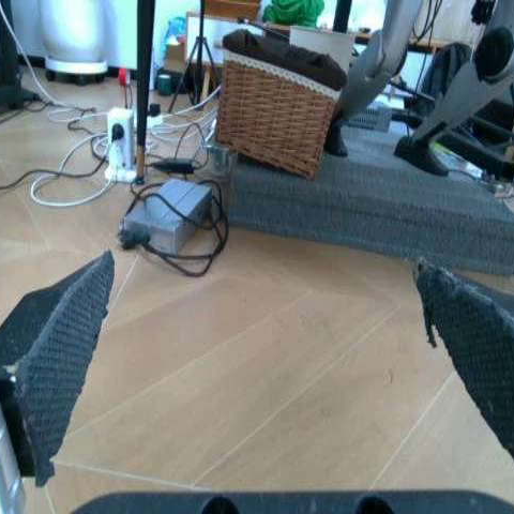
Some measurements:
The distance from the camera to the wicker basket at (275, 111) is 34.7 in.
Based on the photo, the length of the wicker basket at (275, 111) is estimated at 11.0 in.
